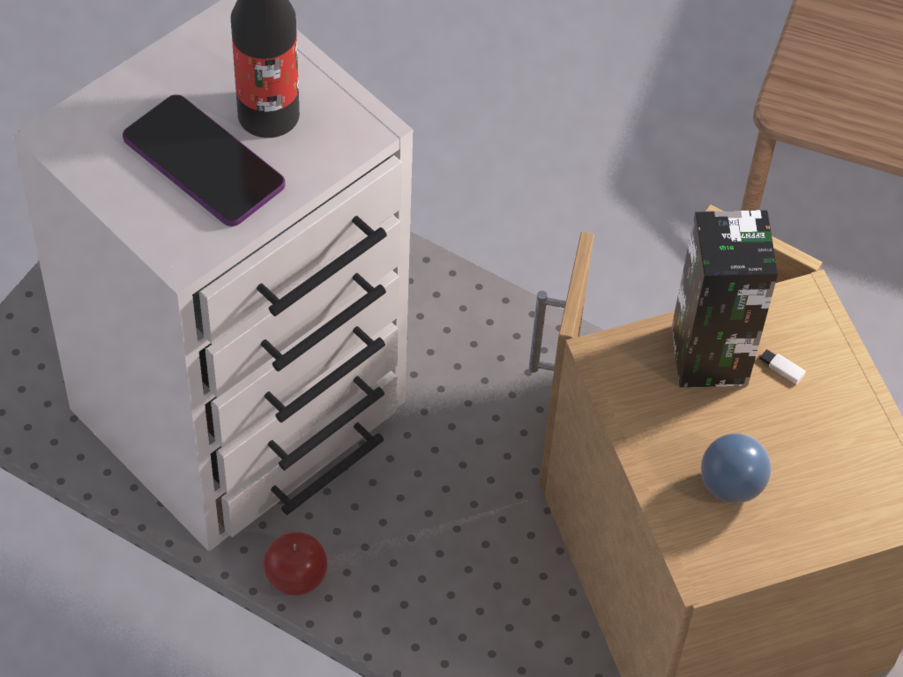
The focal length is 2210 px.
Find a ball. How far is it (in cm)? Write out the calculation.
Pixel: (735, 468)
Edge pixels: (711, 443), (760, 492)
Size in the image = √((760 - 711)² + (492 - 443)²) = 69 px
True size ≈ 6.5 cm
Depth = focal length · true size / size in the image = 2210 · 6.5 / 69 = 208.2 cm
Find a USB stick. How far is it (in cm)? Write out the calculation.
Pixel: (783, 366)
Edge pixels: (763, 354), (801, 377)
Size in the image = √((801 - 763)² + (377 - 354)²) = 44 px
True size ≈ 4.5 cm
Depth = focal length · true size / size in the image = 2210 · 4.5 / 44 = 226.0 cm
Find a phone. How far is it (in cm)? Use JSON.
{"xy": [204, 159], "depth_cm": 209.5}
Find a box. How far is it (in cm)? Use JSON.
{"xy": [723, 297], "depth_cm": 206.4}
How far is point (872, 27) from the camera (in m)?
3.31
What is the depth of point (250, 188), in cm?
207.8
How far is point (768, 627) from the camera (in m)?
2.16
